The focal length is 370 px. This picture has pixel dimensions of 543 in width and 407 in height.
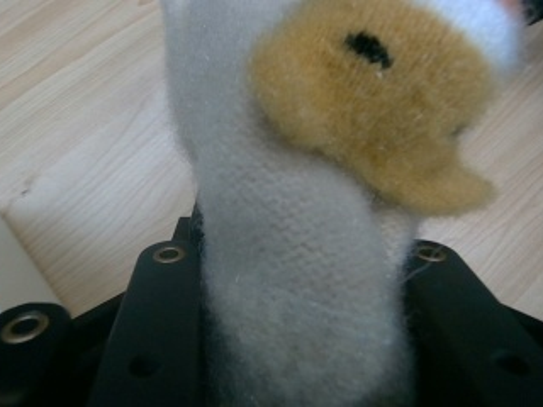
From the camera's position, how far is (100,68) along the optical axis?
25.5cm

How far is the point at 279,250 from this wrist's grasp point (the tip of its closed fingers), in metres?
0.05

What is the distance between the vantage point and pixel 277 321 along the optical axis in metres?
0.07

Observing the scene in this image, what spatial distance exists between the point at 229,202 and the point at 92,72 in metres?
0.24

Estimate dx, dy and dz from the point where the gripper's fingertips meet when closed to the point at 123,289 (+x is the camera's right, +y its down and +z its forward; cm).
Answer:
(-9.8, 5.2, 11.5)

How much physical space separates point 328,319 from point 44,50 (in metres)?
0.29

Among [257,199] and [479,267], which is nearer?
[257,199]

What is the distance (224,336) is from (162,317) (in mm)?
13

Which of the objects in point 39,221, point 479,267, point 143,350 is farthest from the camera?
point 479,267

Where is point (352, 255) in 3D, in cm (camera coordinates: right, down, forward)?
(1.4, 0.9, 6.4)

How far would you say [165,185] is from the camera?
9.59 inches

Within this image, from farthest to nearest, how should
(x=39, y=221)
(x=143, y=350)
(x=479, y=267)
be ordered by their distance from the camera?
(x=479, y=267) > (x=39, y=221) > (x=143, y=350)

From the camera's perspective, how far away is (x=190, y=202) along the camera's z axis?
0.24 metres

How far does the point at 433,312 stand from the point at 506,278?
239mm

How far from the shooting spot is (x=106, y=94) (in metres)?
0.25

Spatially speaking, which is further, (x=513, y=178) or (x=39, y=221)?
(x=513, y=178)

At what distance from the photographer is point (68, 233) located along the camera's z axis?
230 millimetres

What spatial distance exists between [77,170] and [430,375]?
0.24 meters

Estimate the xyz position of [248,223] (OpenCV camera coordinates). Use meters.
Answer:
(-0.004, 0.004, 0.066)

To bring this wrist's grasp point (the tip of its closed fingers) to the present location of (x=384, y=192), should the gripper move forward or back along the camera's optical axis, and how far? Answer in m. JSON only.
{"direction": "back", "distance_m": 0.045}

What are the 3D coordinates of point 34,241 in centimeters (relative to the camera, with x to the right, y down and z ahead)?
(-15.1, 2.4, 22.6)

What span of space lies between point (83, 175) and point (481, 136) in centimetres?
28.4

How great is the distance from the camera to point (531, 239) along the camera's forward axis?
26.7 centimetres

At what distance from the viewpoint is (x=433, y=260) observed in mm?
81

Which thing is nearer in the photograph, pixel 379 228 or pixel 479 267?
pixel 379 228

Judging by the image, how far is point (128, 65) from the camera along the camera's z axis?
0.26 meters

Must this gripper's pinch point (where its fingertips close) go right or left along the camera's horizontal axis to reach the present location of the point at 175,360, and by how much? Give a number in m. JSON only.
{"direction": "left", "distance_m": 0.018}
